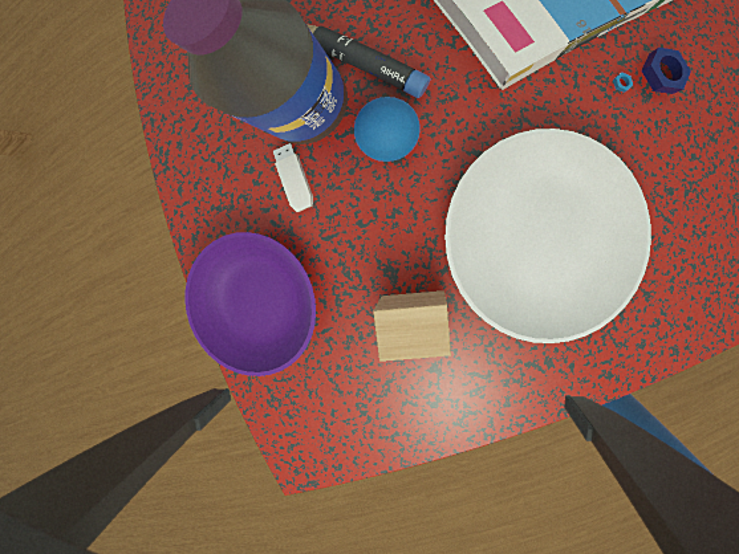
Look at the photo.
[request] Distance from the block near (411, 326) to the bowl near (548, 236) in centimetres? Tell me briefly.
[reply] Straight line: 11.7cm.
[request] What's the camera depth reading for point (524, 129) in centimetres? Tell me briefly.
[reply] Roughly 27.8cm from the viewpoint.
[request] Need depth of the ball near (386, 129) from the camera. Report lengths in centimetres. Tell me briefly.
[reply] Around 25.1cm.
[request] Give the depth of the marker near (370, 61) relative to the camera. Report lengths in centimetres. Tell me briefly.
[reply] I'd estimate 27.0cm.
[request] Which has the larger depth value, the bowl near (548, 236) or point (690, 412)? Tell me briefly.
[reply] That would be point (690, 412).
